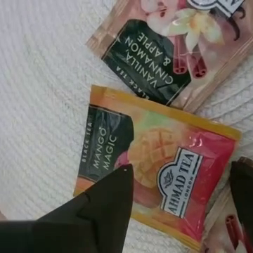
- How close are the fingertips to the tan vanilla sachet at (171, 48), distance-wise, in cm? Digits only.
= 5.6
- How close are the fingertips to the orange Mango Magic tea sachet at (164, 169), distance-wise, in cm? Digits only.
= 0.8
